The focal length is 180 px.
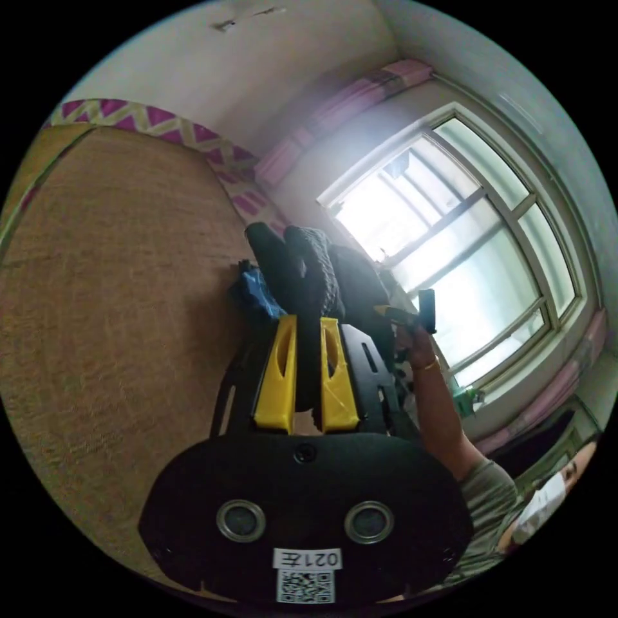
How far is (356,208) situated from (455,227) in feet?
3.07

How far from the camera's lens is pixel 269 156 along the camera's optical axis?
139.6 centimetres

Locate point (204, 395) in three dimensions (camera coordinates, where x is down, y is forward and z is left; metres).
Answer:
(0.143, 0.269, 0.192)

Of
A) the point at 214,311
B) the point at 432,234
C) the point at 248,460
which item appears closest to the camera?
the point at 248,460

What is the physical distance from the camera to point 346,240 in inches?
59.74

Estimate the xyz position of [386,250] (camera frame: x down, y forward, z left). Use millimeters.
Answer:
(-600, 1579, -686)

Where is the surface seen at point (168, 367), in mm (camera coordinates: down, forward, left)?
(92, 247, 248)

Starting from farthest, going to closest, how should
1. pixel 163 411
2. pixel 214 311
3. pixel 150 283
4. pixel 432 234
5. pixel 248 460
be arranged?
1. pixel 432 234
2. pixel 214 311
3. pixel 150 283
4. pixel 163 411
5. pixel 248 460

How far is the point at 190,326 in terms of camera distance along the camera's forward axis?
329 mm

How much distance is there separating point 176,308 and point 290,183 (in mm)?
1758

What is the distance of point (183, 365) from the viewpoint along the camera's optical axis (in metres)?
0.27

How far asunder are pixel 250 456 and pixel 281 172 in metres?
2.09

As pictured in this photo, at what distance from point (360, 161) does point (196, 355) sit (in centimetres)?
191.1

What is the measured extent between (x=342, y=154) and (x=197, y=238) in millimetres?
1648

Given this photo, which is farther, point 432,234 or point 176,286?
point 432,234

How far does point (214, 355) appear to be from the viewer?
33.4 cm

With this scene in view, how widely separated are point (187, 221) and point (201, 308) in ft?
1.23

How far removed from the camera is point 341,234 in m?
1.52

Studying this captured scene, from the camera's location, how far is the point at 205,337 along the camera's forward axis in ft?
1.12

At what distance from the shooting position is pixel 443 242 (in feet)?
3.94

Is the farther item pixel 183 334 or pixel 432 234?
pixel 432 234

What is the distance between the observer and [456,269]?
1210 mm

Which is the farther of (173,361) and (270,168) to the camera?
(270,168)
